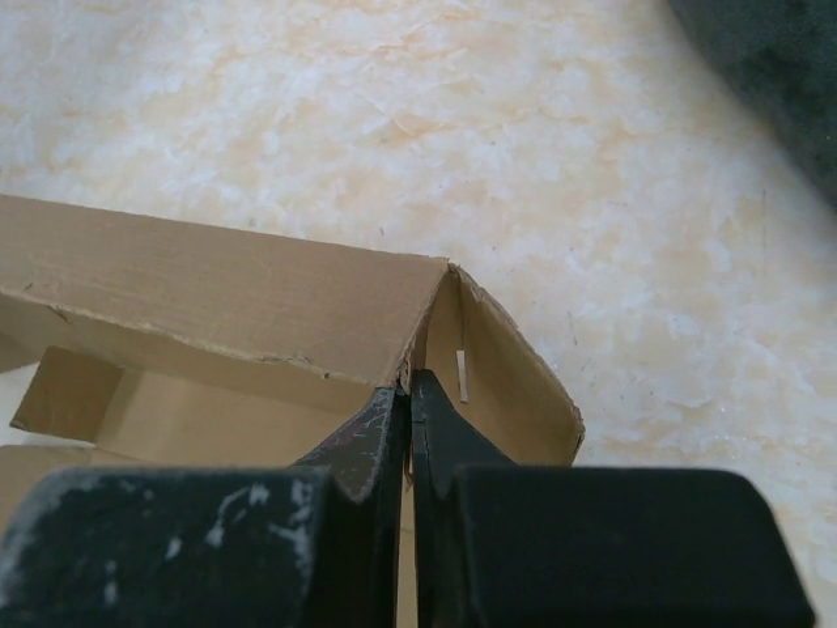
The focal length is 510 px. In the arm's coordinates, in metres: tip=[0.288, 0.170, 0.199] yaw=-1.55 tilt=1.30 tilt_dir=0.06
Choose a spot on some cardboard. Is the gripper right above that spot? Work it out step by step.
Cardboard: at (251, 352)
Where the gripper would land: (453, 472)
Gap right in the image: about -0.041 m
Gap up in the image: about 0.007 m
Image right, in the arm's axes = (cos(yaw), sin(yaw)) = (cos(-1.55), sin(-1.55)) = (0.021, -1.000)
Image up, in the arm's axes = (-sin(yaw), cos(yaw)) = (1.000, 0.021)
Move = gap right * image right + gap up * image up = -0.041 * (0.021, -1.000) + 0.007 * (1.000, 0.021) = (0.006, 0.041) m
New position = tip + move = (0.288, 0.170) + (0.006, 0.041) = (0.294, 0.211) m
Length of the move = sqrt(0.006^2 + 0.041^2) = 0.041 m
Lined up (within 0.02 m)? 0.041 >= 0.02, so no
